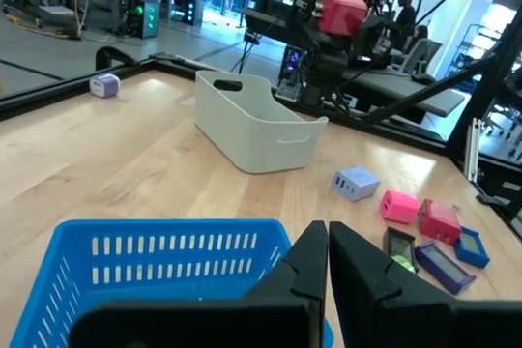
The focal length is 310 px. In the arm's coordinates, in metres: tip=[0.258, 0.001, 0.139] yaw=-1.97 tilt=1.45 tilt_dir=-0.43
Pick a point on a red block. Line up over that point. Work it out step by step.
Red block: pixel (440, 225)
Spot straight below the gripper: below the picture
Gap right in the picture: about 0.217 m
Gap up in the picture: about 0.248 m
Picture right, in the arm's axes = (cos(yaw), sin(yaw)) = (cos(-1.97), sin(-1.97)) = (-0.389, -0.921)
Picture up, in the arm's axes = (-sin(yaw), cos(yaw)) = (0.921, -0.389)
Move = gap right * picture right + gap up * picture up = 0.217 * (-0.389, -0.921) + 0.248 * (0.921, -0.389) = (0.144, -0.296) m
New position = tip + move = (0.258, 0.001) + (0.144, -0.296) = (0.402, -0.295) m
Distance to move = sqrt(0.144^2 + (-0.296)^2) = 0.329 m
Lined up to begin with (within 0.02 m)? 0.329 >= 0.02, so no
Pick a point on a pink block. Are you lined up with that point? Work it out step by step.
Pink block: pixel (398, 208)
Spot straight below the gripper: below the picture
Gap right in the picture: about 0.160 m
Gap up in the picture: about 0.263 m
Picture right, in the arm's axes = (cos(yaw), sin(yaw)) = (cos(-1.97), sin(-1.97)) = (-0.389, -0.921)
Picture up, in the arm's axes = (-sin(yaw), cos(yaw)) = (0.921, -0.389)
Move = gap right * picture right + gap up * picture up = 0.160 * (-0.389, -0.921) + 0.263 * (0.921, -0.389) = (0.180, -0.250) m
New position = tip + move = (0.258, 0.001) + (0.180, -0.250) = (0.438, -0.249) m
Distance to move = sqrt(0.180^2 + (-0.250)^2) = 0.308 m
Lined up (within 0.02 m)? 0.308 >= 0.02, so no
